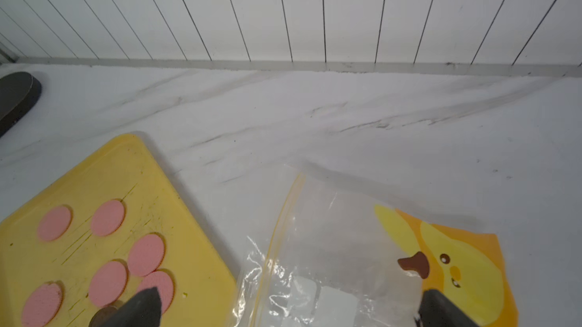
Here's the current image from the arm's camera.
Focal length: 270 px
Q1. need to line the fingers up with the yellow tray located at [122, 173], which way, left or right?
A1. Left, no doubt.

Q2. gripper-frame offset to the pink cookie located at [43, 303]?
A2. The TCP reaches the pink cookie located at [43, 303] after a tool-frame translation of 0.272m to the left, 0.180m down and 0.127m forward.

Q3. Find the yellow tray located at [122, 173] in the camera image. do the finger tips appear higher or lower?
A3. The finger tips are lower in the camera image.

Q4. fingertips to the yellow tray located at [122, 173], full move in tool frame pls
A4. Move 0.234m to the left, 0.100m down and 0.253m forward.

